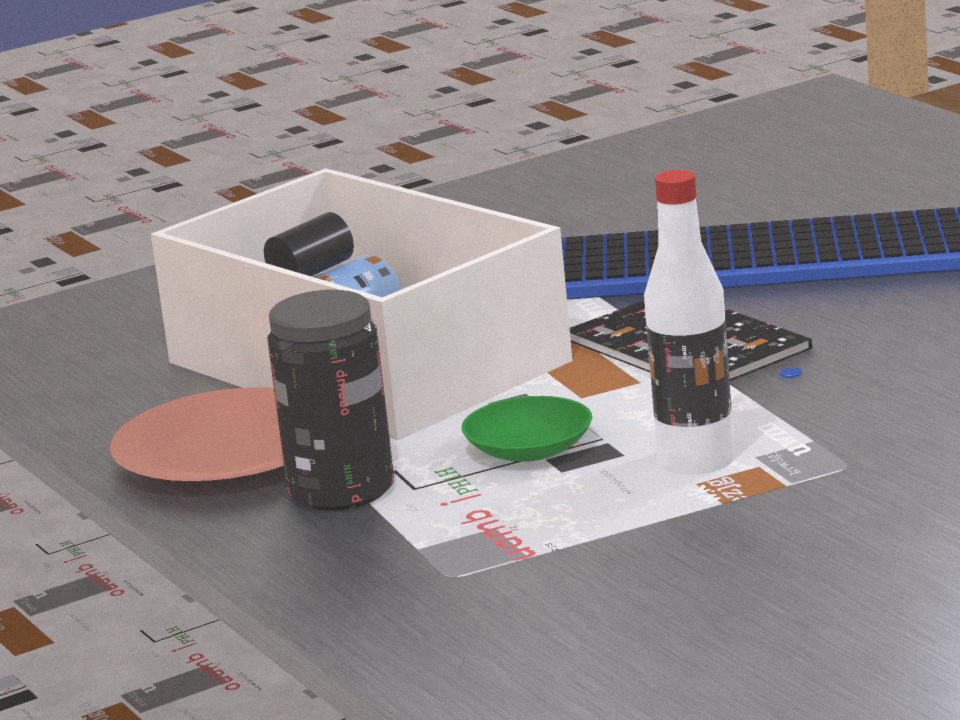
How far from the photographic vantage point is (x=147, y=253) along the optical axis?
219.13 inches

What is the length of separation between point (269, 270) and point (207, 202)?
340.4cm

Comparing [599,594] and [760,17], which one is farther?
[760,17]

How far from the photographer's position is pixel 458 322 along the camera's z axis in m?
2.40

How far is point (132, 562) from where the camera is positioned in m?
4.30

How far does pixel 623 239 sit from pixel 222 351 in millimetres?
418

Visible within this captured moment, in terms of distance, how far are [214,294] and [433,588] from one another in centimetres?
47.7

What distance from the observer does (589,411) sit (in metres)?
2.34

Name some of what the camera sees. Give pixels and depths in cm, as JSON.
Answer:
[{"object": "keyboard", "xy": [775, 251], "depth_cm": 265.9}, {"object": "jar", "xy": [330, 399], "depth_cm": 223.0}]

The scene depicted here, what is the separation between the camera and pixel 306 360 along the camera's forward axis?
2.22 meters

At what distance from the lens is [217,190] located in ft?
19.29

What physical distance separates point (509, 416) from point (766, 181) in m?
0.62

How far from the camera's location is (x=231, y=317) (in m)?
2.50

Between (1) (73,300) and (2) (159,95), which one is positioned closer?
(1) (73,300)

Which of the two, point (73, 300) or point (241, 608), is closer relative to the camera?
point (241, 608)

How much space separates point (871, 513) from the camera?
7.137 ft

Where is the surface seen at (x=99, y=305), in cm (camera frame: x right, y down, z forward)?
(-35.3, -5.1, 274.7)

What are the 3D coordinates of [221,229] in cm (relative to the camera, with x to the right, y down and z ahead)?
(-22.6, -11.4, 259.3)
